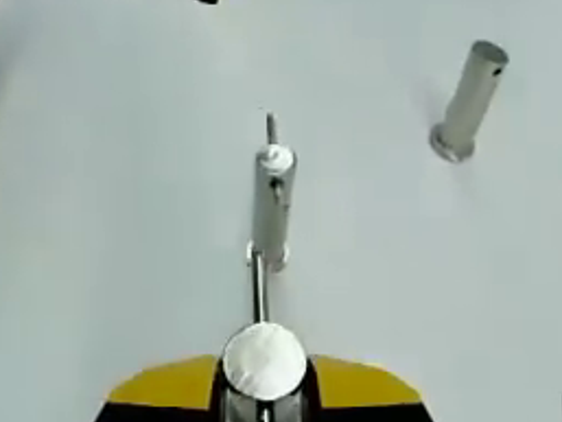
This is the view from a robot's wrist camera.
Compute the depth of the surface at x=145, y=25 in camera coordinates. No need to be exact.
30 centimetres

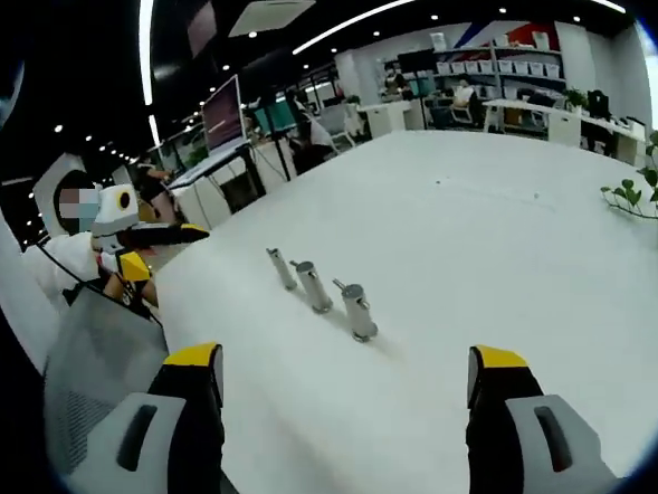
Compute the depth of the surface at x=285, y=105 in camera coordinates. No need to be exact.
169 centimetres

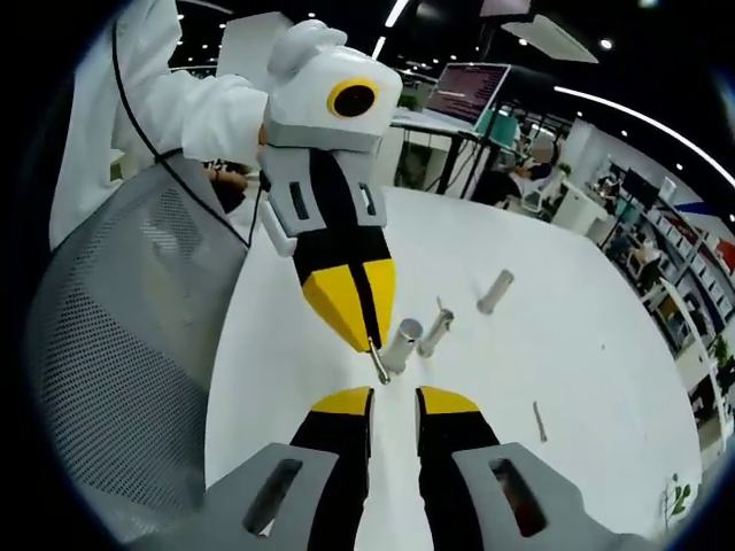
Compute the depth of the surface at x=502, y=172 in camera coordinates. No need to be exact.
205 centimetres

